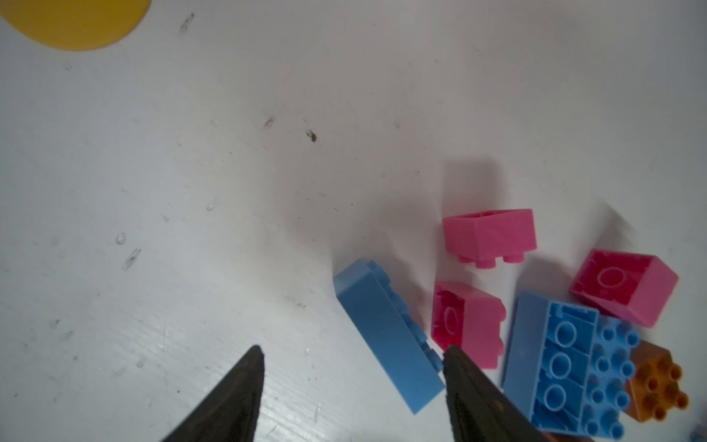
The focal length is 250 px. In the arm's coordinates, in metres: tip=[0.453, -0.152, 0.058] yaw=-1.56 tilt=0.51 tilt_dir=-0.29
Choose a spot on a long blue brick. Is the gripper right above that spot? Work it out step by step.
Long blue brick: at (376, 309)
Spot straight below the gripper: (337, 314)
Gap right in the picture ≈ 0.014 m
Gap up in the picture ≈ 0.013 m
Picture right, in the arm's axes = (cos(yaw), sin(yaw)) = (cos(-1.56), sin(-1.56)) = (0.011, -1.000)
Picture up, in the arm's axes = (-sin(yaw), cos(yaw)) = (1.000, 0.011)
Move = gap right × picture right + gap up × picture up = 0.014 × (0.011, -1.000) + 0.013 × (1.000, 0.011) = (0.013, -0.014) m
Target = tip + move = (0.453, -0.152) + (0.013, -0.014) = (0.466, -0.166) m
Distance to move = √(0.013² + (-0.014)²) = 0.019 m
Lined up (within 0.02 m)? 0.019 < 0.02, so yes
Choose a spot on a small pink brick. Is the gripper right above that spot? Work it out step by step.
Small pink brick: at (467, 312)
Spot straight below the gripper: (337, 314)
Gap right in the picture ≈ 0.058 m
Gap up in the picture ≈ 0.009 m
Picture right, in the arm's axes = (cos(yaw), sin(yaw)) = (cos(-1.56), sin(-1.56)) = (0.011, -1.000)
Picture up, in the arm's axes = (-sin(yaw), cos(yaw)) = (1.000, 0.011)
Move = gap right × picture right + gap up × picture up = 0.058 × (0.011, -1.000) + 0.009 × (1.000, 0.011) = (0.010, -0.058) m
Target = tip + move = (0.453, -0.152) + (0.010, -0.058) = (0.463, -0.210) m
Distance to move = √(0.010² + (-0.058)²) = 0.059 m
Lined up (within 0.02 m)? 0.059 ≥ 0.02, so no
